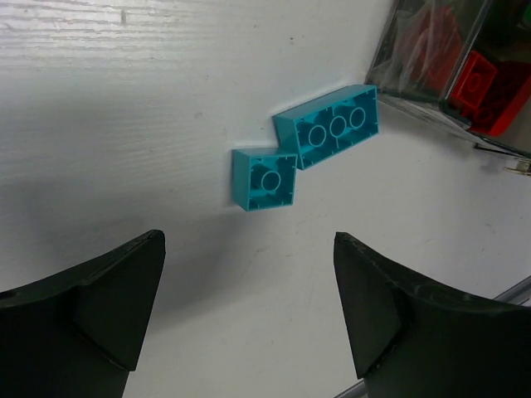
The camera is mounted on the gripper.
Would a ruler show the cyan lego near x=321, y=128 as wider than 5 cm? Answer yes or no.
No.

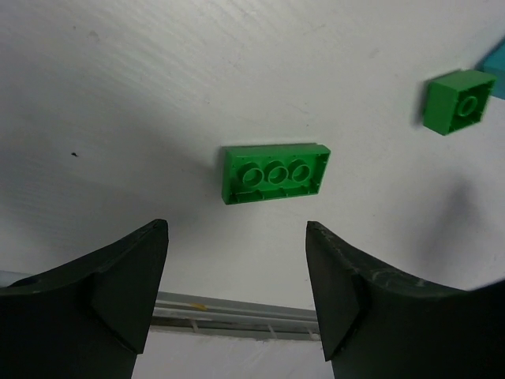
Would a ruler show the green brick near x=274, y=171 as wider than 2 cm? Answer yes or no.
Yes.

